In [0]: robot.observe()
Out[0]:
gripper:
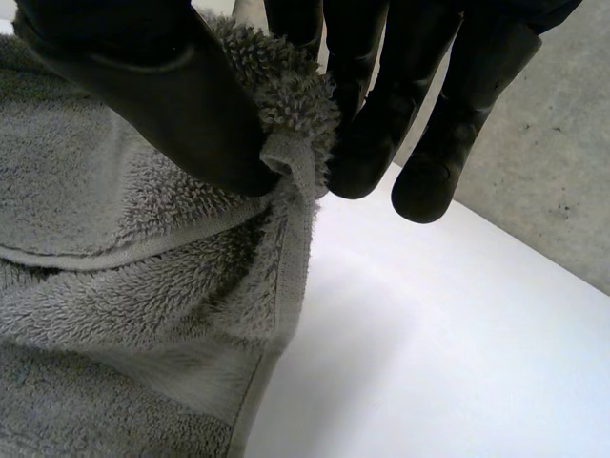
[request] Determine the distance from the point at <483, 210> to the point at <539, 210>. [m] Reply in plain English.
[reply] As the crow flies, the point at <483, 210> to the point at <539, 210> is 0.080 metres.
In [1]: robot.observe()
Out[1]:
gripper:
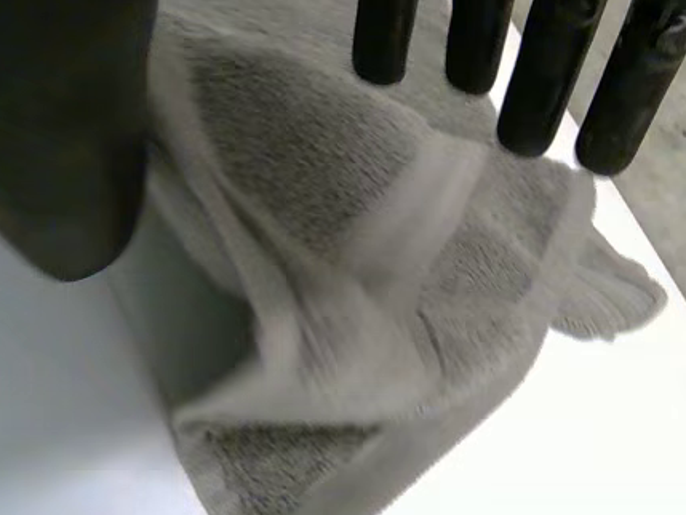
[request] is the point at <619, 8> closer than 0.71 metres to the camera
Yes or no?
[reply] yes
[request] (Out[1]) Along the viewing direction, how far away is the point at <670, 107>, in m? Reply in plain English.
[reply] Looking through the camera, the point at <670, 107> is about 0.550 metres away.
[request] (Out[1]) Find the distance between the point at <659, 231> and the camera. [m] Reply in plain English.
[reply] Measured from the camera, the point at <659, 231> is 0.576 metres away.
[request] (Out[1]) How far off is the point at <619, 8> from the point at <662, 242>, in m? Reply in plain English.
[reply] The estimated distance from the point at <619, 8> to the point at <662, 242> is 0.221 metres.
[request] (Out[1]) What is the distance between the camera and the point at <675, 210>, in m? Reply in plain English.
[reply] The point at <675, 210> sits 0.565 metres from the camera.
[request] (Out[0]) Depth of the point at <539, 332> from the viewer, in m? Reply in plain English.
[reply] The point at <539, 332> has a depth from the camera of 0.398 metres.
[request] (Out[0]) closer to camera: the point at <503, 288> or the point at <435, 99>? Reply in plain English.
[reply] Checking the point at <503, 288> against the point at <435, 99>, the one with less depth is the point at <503, 288>.
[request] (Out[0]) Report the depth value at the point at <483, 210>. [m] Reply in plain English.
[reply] Measured from the camera, the point at <483, 210> is 0.621 metres away.
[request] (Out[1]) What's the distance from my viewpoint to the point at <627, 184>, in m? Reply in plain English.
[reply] The z-distance from the camera to the point at <627, 184> is 0.586 metres.
